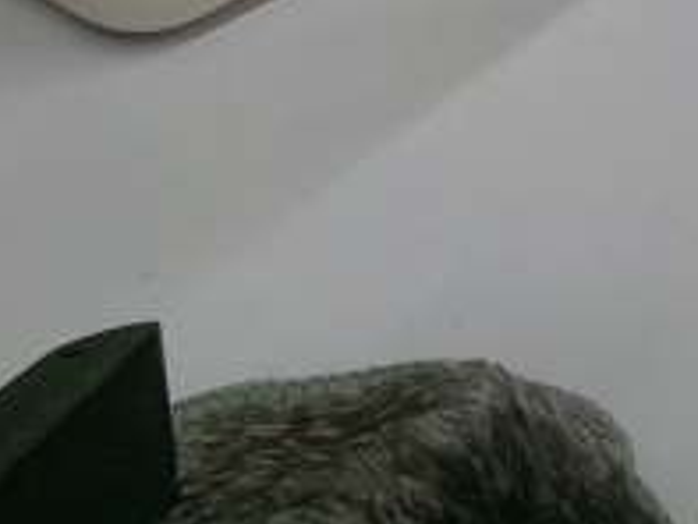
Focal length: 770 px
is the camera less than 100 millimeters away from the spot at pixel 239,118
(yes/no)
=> no
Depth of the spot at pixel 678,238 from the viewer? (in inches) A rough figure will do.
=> 8 inches
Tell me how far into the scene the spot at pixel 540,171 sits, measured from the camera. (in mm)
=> 217 millimeters
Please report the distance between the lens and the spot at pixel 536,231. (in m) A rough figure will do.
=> 0.20 meters
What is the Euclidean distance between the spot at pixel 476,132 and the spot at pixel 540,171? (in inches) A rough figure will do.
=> 1 inch
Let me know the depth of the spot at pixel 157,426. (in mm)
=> 91 millimeters
